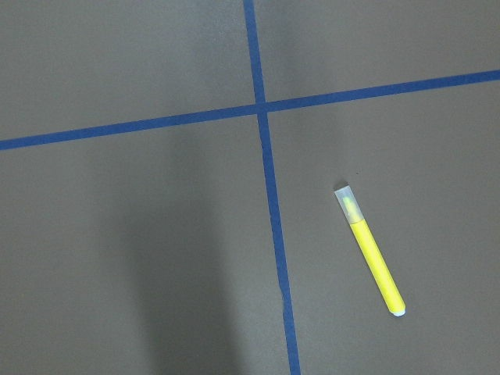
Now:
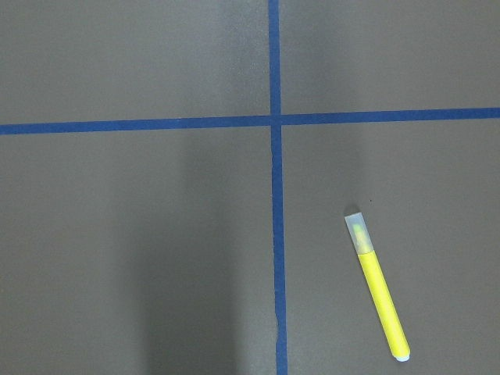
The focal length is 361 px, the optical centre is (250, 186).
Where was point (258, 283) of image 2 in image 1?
[261, 260]
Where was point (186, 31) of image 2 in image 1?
[167, 31]
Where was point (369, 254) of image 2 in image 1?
[360, 223]
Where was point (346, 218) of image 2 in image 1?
[336, 192]
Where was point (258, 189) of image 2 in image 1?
[252, 174]
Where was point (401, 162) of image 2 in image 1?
[381, 135]
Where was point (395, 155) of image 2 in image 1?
[375, 129]
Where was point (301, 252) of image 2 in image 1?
[297, 228]
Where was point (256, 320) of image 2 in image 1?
[263, 295]
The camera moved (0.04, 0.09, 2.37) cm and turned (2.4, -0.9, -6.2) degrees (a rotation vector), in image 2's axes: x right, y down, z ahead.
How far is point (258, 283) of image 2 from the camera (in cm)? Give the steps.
In image 1: (261, 260)
Lens distortion: small
Corrected for the turn = (261, 260) rotated by (-2.4, 0.9, 6.2) degrees = (258, 277)
Parallax in y = 277 − 283 = -6 px, too small to triangulate
Depth ≈ 33.6 cm
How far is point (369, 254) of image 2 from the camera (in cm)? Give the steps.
In image 1: (360, 223)
Lens distortion: small
Corrected for the turn = (360, 223) rotated by (-2.4, 0.9, 6.2) degrees = (361, 251)
Parallax in x = 361 − 369 = -8 px, too small to triangulate
Depth ≈ 32.6 cm
